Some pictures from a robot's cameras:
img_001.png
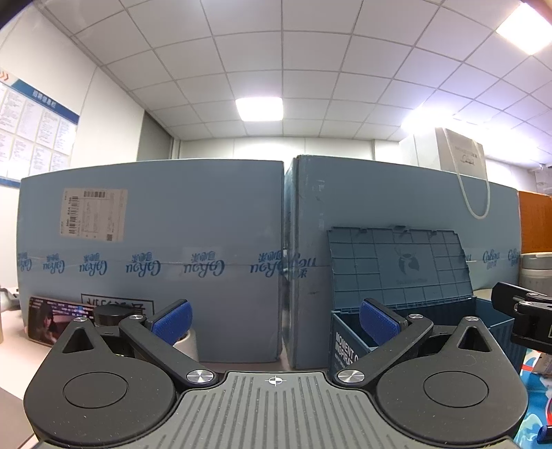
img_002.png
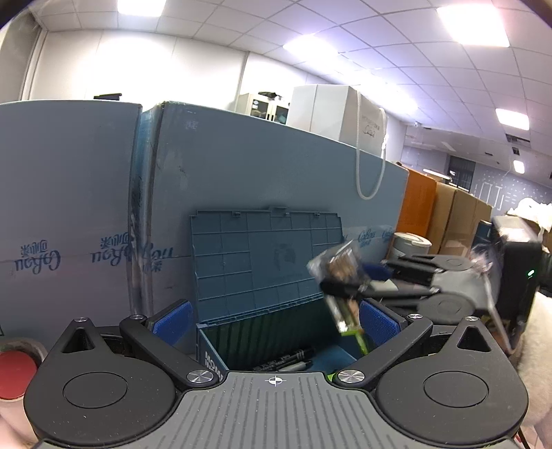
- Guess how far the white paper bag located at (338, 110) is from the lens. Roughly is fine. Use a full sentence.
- The camera is separated from the white paper bag located at (338, 110) by 0.3 meters.
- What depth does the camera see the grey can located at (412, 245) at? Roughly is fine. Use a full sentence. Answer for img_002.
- The distance between the lens and the grey can located at (412, 245) is 0.4 meters.
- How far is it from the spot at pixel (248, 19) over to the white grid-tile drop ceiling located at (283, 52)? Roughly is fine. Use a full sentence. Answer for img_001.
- The real-world distance between the spot at pixel (248, 19) and the white grid-tile drop ceiling located at (283, 52) is approximately 0.5 meters.
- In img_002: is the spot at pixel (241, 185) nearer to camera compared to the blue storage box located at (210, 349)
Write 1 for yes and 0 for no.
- 0
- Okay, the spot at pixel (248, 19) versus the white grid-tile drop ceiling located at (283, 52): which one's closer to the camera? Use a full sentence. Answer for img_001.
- Out of the spot at pixel (248, 19) and the white grid-tile drop ceiling located at (283, 52), closest to the camera is the spot at pixel (248, 19).
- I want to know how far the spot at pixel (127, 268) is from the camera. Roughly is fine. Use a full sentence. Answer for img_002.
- The camera is separated from the spot at pixel (127, 268) by 0.2 meters.
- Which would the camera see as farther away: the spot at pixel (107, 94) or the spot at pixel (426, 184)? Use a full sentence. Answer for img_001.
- Checking the spot at pixel (107, 94) against the spot at pixel (426, 184), the farther from the camera turns out to be the spot at pixel (107, 94).
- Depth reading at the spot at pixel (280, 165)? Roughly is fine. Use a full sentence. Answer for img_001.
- Judging by eye, the spot at pixel (280, 165) is 0.3 meters from the camera.
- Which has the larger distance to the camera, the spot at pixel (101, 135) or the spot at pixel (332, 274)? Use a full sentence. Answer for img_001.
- Out of the spot at pixel (101, 135) and the spot at pixel (332, 274), the one further from the camera is the spot at pixel (101, 135).
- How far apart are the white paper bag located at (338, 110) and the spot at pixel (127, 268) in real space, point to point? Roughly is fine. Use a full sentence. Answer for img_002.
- The straight-line distance between the white paper bag located at (338, 110) and the spot at pixel (127, 268) is 0.3 meters.
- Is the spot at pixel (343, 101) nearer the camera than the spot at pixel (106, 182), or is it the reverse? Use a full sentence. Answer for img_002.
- Between the spot at pixel (343, 101) and the spot at pixel (106, 182), the one that comes first in depth is the spot at pixel (106, 182).
